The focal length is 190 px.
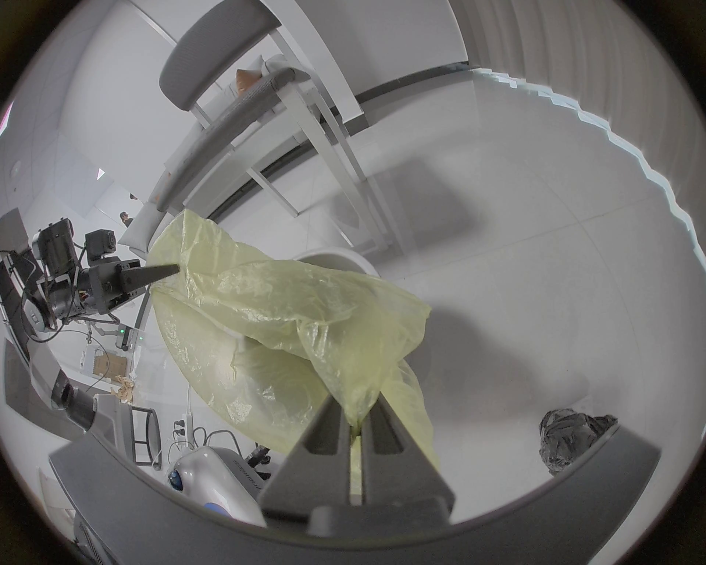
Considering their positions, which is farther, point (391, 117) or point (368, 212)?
point (391, 117)

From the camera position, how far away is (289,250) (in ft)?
2.356

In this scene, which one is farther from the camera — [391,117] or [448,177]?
[391,117]

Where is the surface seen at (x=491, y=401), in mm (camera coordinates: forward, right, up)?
(262, 248, -212)

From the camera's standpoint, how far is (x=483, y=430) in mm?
244

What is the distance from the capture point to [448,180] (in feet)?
1.685

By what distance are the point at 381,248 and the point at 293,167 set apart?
105.4cm

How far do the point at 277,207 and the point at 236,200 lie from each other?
2.964 feet

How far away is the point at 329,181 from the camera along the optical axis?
825 millimetres

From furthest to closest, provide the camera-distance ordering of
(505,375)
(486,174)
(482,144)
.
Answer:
(482,144) → (486,174) → (505,375)

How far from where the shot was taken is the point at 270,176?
130.1cm

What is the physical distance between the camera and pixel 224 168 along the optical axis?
10.30 inches

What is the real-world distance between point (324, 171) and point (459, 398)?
1.056m

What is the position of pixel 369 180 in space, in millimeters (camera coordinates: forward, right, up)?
(686, 63, 402)

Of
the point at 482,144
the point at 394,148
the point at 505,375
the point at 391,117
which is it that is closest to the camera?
the point at 505,375

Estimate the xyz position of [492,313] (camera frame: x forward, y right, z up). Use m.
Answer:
(0.324, 0.277, -0.059)

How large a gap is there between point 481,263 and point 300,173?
3.592 feet

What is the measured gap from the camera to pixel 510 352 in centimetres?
28.0

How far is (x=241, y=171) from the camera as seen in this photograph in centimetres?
27.7

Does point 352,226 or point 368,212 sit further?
point 352,226

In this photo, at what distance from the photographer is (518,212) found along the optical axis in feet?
1.212

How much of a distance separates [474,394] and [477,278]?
0.234m

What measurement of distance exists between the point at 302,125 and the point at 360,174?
0.486 meters
